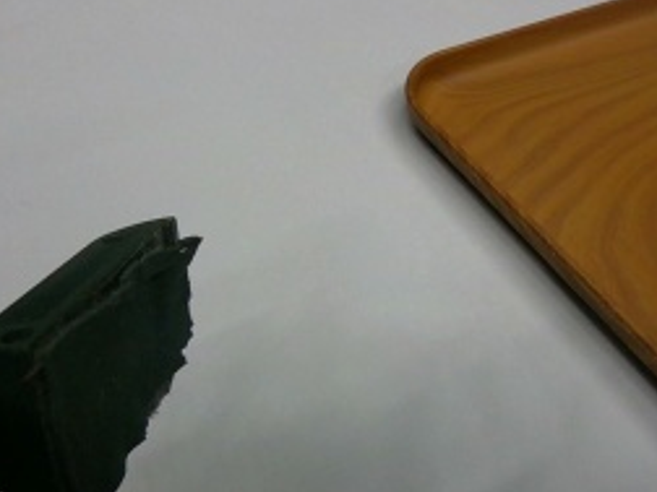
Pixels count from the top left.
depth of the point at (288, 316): 179 millimetres
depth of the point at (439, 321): 175 millimetres
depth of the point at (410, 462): 149 millimetres
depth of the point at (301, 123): 239 millimetres
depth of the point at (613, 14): 278 millimetres
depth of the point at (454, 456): 149 millimetres
